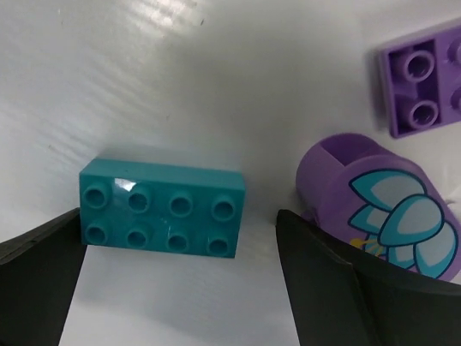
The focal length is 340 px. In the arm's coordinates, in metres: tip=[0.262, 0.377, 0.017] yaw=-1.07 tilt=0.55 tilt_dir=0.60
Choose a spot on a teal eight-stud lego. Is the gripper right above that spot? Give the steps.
Teal eight-stud lego: pixel (161, 206)
Going straight down, the gripper lands at: (181, 217)
Offset right in the picture ≈ -0.005 m
Offset up in the picture ≈ 0.013 m
Picture right, in the arm's axes = (cos(yaw), sin(yaw)) = (cos(-1.07), sin(-1.07)) = (0.480, -0.877)
Picture up, in the arm's axes = (-sin(yaw), cos(yaw)) = (0.877, 0.480)
Move = offset right × picture right + offset up × picture up = -0.005 × (0.480, -0.877) + 0.013 × (0.877, 0.480) = (0.009, 0.011) m
Goal = tip + move = (0.262, 0.377) + (0.009, 0.011) = (0.271, 0.388) m
Length of the move = √(0.009² + 0.011²) = 0.014 m
Lined up (within 0.02 m)? 0.014 < 0.02, so yes
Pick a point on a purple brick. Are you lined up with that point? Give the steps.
Purple brick: pixel (427, 91)
Going straight down, the gripper lands at: (181, 217)
Offset right in the picture ≈ 0.084 m
Offset up in the picture ≈ 0.056 m
Picture right, in the arm's axes = (cos(yaw), sin(yaw)) = (cos(-1.07), sin(-1.07)) = (0.480, -0.877)
Picture up, in the arm's axes = (-sin(yaw), cos(yaw)) = (0.877, 0.480)
Move = offset right × picture right + offset up × picture up = 0.084 × (0.480, -0.877) + 0.056 × (0.877, 0.480) = (0.089, -0.047) m
Goal = tip + move = (0.262, 0.377) + (0.089, -0.047) = (0.351, 0.330) m
Length of the move = √(0.089² + (-0.047)²) = 0.101 m
Lined up (within 0.02 m)? 0.101 ≥ 0.02, so no
